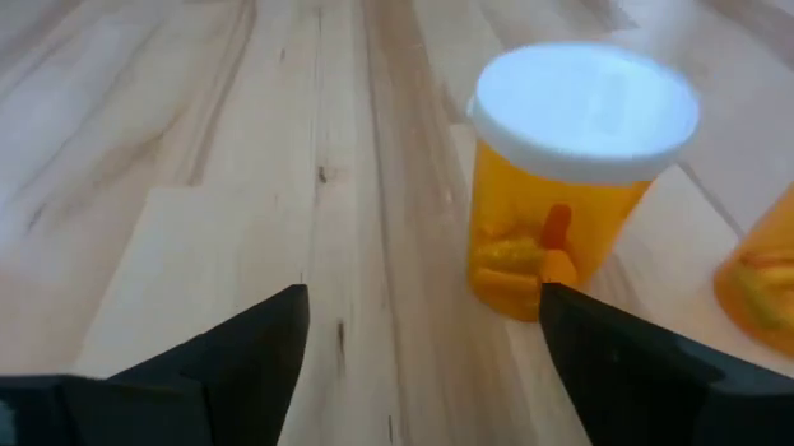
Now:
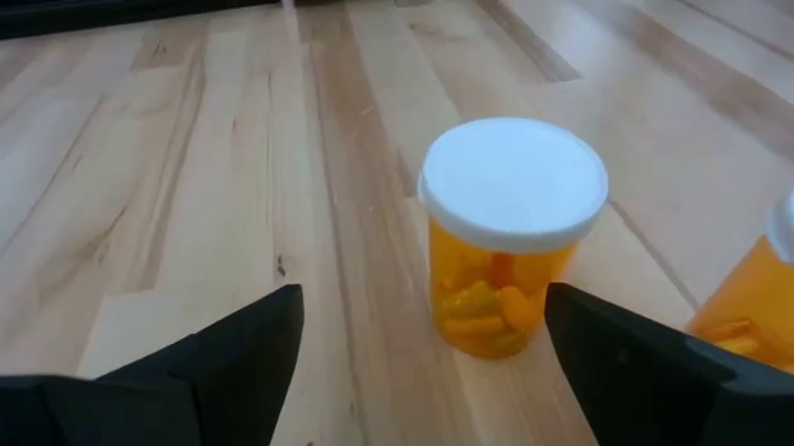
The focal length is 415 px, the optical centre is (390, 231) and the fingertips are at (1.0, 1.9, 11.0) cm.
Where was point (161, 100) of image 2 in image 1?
[212, 28]
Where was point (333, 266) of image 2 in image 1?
[373, 180]
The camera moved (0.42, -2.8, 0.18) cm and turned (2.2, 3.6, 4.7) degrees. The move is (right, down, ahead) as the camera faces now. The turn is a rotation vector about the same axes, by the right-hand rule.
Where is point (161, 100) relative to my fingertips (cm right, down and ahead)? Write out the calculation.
Match in image 1: (212, 28)
Lens distortion: small
Corrected for the turn = (212, 28) rotated by (-2.2, -3.6, -4.7) degrees = (168, 58)
Shift in y = 58 − 100 = -42 px
Pixels from centre = 58 − 231 = -173 px
Depth = (focal length × move down − pixels from centre × move ahead) ÷ shift = (415 × (-2.8) − (-173) × 0.18) ÷ (-42) = (-1162 − (-31.14)) ÷ (-42) = -1130.86 ÷ (-42) = 26.9 cm
Right of the camera ≈ -15.1 cm
Down from the camera ≈ -8.6 cm
Offset = (right, down, depth) − fingertips = (-15.1, -8.6, 26.9) − (1.0, 1.9, 11.0) = (-16.1, -10.5, 15.9) cm
Is that point where the fingertips would close? no
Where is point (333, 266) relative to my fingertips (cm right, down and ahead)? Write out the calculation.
Match in image 1: (373, 180)
Lens distortion: small
Corrected for the turn = (373, 180) rotated by (-2.2, -3.6, -4.7) degrees = (343, 199)
Shift in y = 199 − 266 = -67 px
Pixels from centre = 199 − 231 = -32 px
Depth = (focal length × move down − pixels from centre × move ahead) ÷ shift = (415 × (-2.8) − (-32) × 0.18) ÷ (-67) = (-1162 − (-5.76)) ÷ (-67) = -1156.24 ÷ (-67) = 17.3 cm
Right of the camera = (x − centre x) × depth ÷ focal length = (333 − 390) × 17.3 ÷ 415 = -2.4 cm
Down from the camera = (y − centre y) × depth ÷ focal length = (266 − 231) × 17.3 ÷ 415 = 1.5 cm
Offset = (right, down, depth) − fingertips = (-2.4, 1.5, 17.3) − (1.0, 1.9, 11.0) = (-3.4, -0.4, 6.3) cm
Is that point where the fingertips would close? no
